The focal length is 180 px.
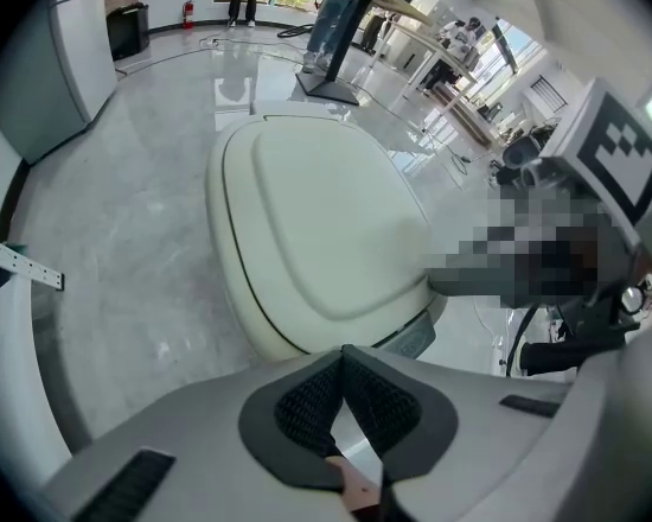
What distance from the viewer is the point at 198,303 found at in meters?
0.417

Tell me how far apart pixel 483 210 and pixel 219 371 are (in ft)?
6.012

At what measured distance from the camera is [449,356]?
552 mm

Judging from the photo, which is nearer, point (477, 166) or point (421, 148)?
point (421, 148)

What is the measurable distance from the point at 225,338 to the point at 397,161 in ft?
3.592

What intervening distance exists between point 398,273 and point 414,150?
1.261m

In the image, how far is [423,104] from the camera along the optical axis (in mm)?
1670

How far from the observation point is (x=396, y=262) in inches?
5.70

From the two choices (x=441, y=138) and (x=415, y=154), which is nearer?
(x=415, y=154)

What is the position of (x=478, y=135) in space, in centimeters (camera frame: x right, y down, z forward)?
(277.8, -235.3, 226.5)

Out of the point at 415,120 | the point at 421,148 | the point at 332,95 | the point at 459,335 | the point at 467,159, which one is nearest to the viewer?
the point at 459,335

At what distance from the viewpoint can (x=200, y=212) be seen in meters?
0.485

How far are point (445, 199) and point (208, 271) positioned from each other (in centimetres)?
120.8

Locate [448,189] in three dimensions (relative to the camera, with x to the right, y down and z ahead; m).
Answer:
(0.802, -0.479, 0.989)

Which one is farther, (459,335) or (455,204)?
(455,204)

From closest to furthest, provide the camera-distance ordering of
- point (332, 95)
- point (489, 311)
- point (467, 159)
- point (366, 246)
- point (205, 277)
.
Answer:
point (366, 246)
point (205, 277)
point (489, 311)
point (332, 95)
point (467, 159)

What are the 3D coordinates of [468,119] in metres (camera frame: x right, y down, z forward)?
(2.647, -2.715, 2.266)

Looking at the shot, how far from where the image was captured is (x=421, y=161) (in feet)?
3.221

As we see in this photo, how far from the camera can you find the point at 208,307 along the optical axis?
1.386 ft

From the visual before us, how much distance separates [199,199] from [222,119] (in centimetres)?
44.9

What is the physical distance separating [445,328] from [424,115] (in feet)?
6.985

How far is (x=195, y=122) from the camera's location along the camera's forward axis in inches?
22.43

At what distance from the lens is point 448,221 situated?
0.855 metres
